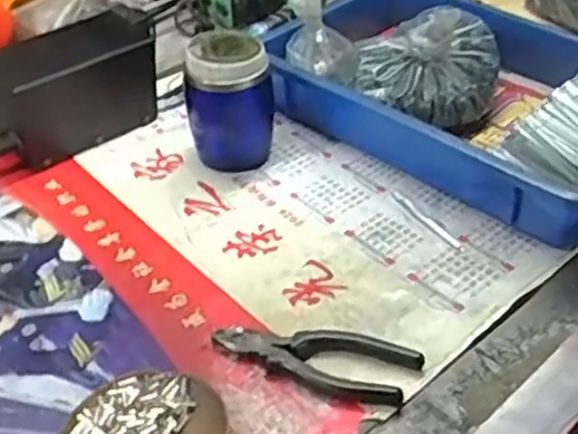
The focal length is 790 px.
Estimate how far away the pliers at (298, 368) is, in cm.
62.3
